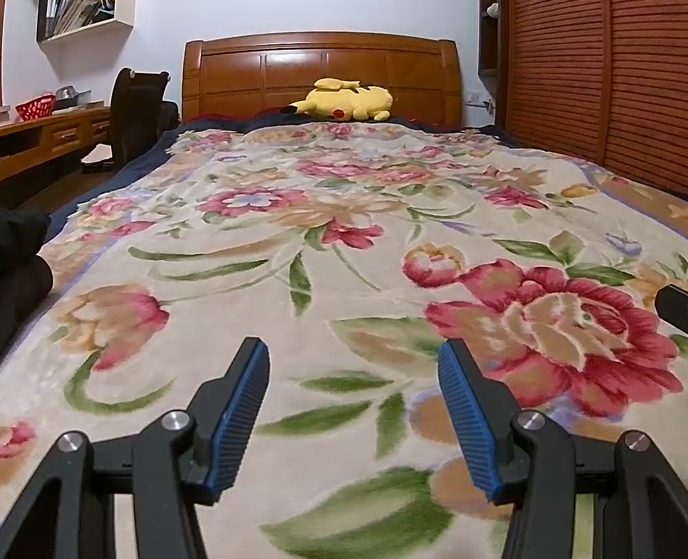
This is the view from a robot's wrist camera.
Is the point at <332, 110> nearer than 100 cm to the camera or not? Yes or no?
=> No.
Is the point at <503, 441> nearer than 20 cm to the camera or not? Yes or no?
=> Yes.
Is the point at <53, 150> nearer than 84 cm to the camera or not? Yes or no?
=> No.
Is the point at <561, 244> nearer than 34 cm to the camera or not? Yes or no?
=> No.
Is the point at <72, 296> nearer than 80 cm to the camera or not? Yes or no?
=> Yes.
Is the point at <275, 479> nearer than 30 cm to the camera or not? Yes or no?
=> Yes.
